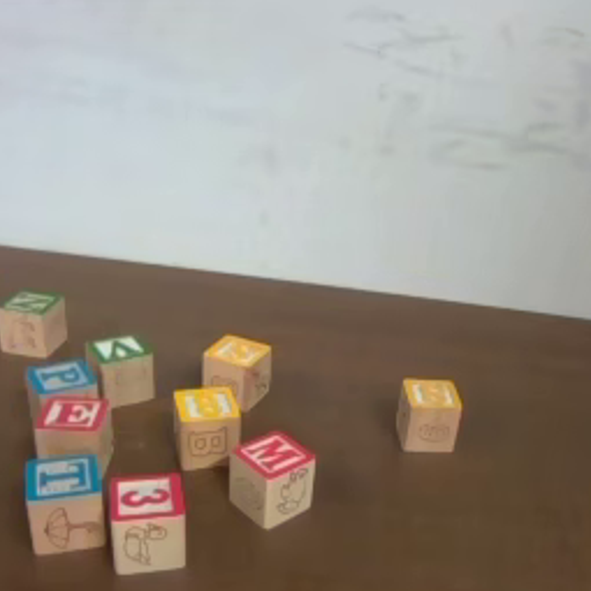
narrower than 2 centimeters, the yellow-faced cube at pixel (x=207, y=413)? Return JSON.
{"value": false}
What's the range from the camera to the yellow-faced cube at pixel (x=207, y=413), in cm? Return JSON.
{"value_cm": 38.7}
